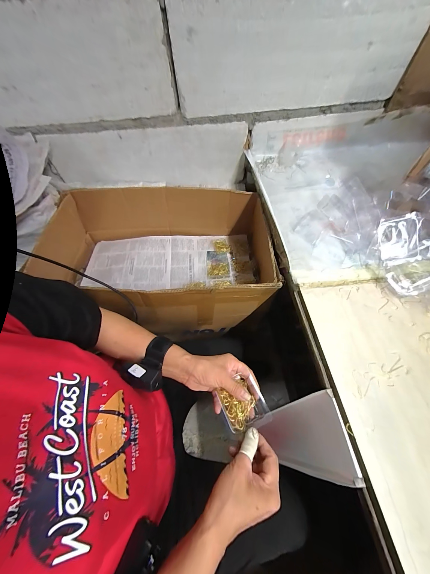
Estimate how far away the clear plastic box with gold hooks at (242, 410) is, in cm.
36.1
